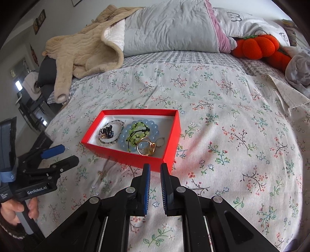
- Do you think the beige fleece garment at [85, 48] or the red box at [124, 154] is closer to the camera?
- the red box
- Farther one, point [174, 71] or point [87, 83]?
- point [87, 83]
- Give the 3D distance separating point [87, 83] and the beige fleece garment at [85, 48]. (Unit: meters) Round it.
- approximately 0.47 m
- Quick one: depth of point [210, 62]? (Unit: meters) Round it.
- approximately 0.36 m
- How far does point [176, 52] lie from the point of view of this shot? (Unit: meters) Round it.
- approximately 0.54 m
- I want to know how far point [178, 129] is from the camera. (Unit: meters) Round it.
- approximately 0.20 m
